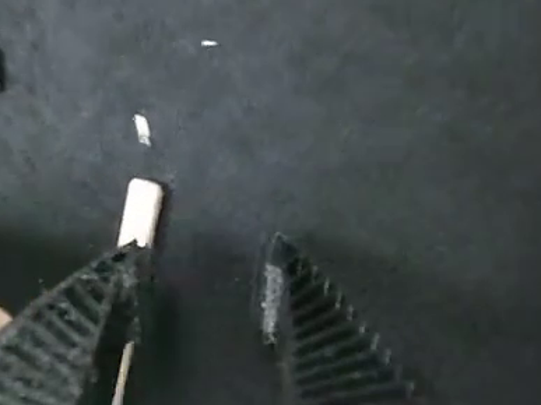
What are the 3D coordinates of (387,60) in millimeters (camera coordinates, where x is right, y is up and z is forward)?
(23, 27, 124)

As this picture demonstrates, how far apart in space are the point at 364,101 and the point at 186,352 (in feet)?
0.212

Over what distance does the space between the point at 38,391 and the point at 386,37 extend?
3.47 inches

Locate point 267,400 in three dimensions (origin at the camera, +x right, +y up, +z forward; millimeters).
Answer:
(-1, -42, 135)

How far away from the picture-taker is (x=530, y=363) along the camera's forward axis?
0.127m

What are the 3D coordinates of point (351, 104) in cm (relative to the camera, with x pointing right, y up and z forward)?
(1.6, 1.9, 12.5)

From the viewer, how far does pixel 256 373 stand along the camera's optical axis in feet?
0.438

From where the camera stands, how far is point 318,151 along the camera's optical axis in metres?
0.127

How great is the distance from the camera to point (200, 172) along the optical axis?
129mm

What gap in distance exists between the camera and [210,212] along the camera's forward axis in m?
0.131

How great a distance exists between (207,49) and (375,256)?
0.176ft

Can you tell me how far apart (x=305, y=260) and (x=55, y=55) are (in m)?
0.068

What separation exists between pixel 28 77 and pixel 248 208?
0.055 metres

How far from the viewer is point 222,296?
0.132 m

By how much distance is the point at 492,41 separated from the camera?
0.122m

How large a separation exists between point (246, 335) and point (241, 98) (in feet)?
0.163

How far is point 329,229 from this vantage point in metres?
0.129

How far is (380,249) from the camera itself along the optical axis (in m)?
0.127
